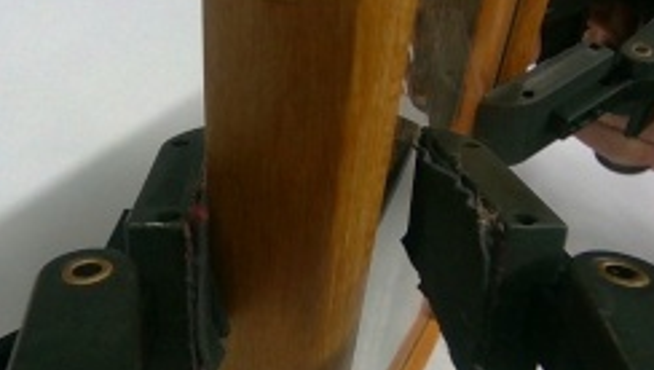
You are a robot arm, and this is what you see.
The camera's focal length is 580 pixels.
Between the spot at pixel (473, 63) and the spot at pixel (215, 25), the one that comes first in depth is the spot at pixel (215, 25).
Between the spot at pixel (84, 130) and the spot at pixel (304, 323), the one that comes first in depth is the spot at pixel (304, 323).
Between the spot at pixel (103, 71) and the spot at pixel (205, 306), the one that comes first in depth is the spot at pixel (205, 306).
